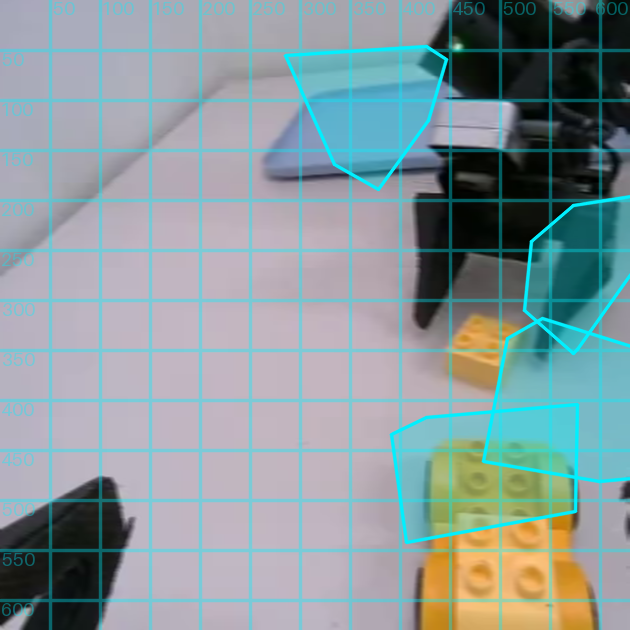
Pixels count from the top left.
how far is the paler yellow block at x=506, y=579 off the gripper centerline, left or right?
right by 4.3 cm
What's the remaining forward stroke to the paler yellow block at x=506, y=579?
4.4 cm
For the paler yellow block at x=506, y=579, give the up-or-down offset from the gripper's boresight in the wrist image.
down by 7.9 cm
